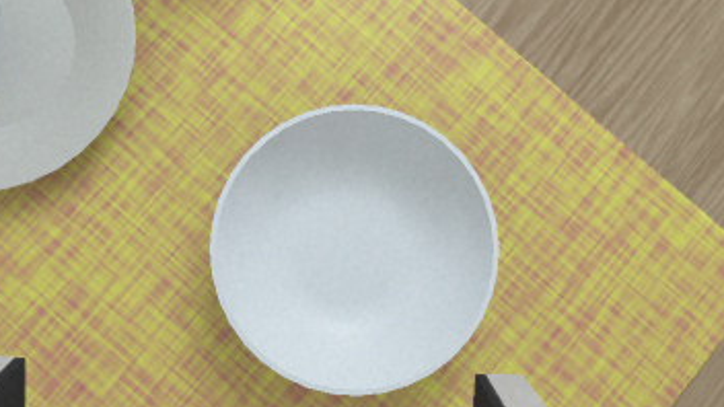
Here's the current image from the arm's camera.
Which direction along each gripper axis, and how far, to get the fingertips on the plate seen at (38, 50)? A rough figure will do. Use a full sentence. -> The displacement from the fingertips to the plate seen at (38, 50) in the end-effector frame is 6 in left, 3 in up and 11 in forward.
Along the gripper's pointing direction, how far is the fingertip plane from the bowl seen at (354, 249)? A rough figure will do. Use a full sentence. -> In the pointing direction, the distance still to close between the jaws and the bowl seen at (354, 249) is 10 in.
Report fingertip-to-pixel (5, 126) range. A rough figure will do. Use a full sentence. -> Measured at the fingertips, my distance to pixel (5, 126) is 13 in.
